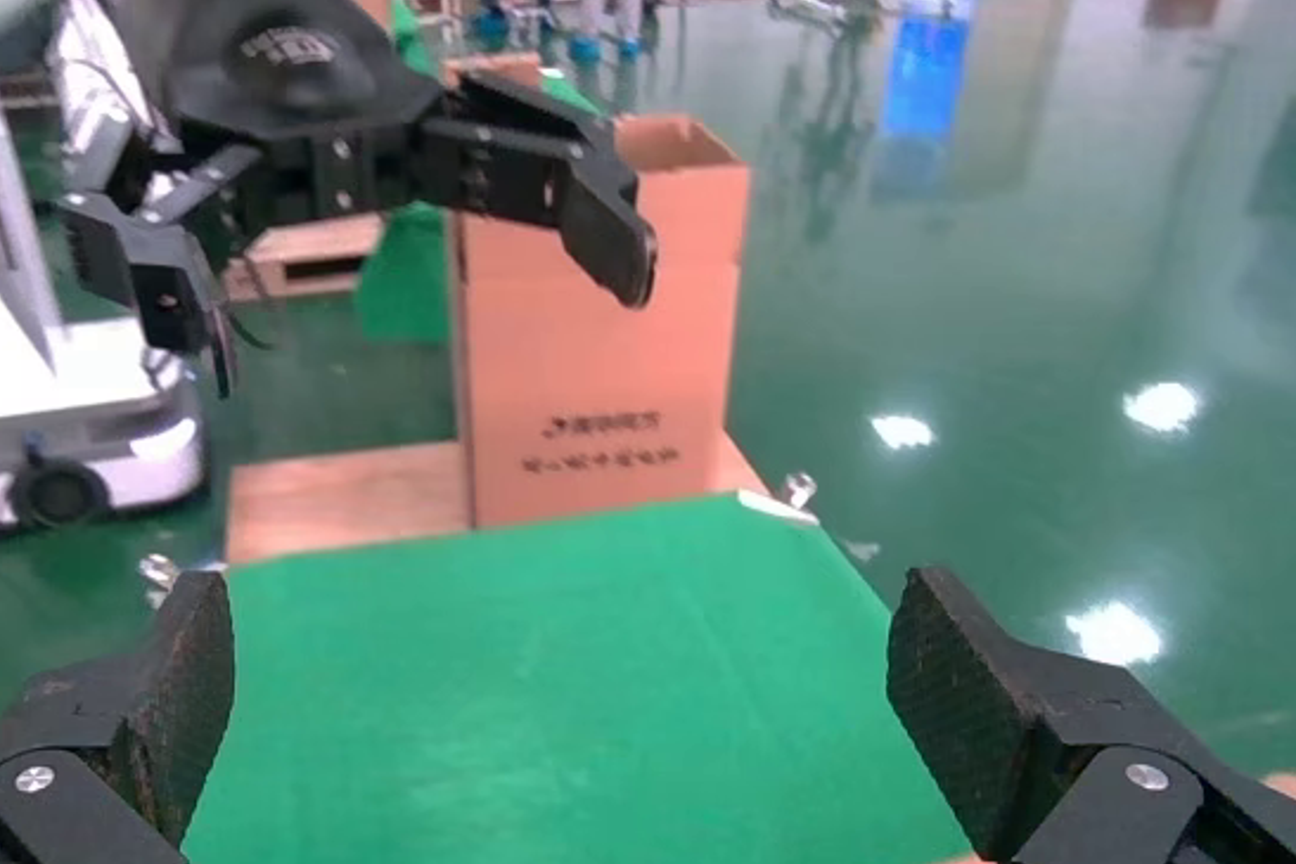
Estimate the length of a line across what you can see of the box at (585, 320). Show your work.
True span ≈ 37.8 cm
Opposite edges: (452, 329), (736, 310)
Span in the image = √((736 - 452)² + (329 - 310)²) = 285 px
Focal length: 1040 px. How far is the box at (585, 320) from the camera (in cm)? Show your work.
Distance from the camera = focal length · true span / span in the image = 1040 · 37.8 / 285 = 137.9 cm
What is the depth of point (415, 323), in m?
2.02
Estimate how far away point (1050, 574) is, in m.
1.67
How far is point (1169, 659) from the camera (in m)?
1.50
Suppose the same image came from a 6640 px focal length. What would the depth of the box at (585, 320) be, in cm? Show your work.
Distance from the camera = focal length · true span / span in the image = 6640 · 37.8 / 285 = 880.7 cm
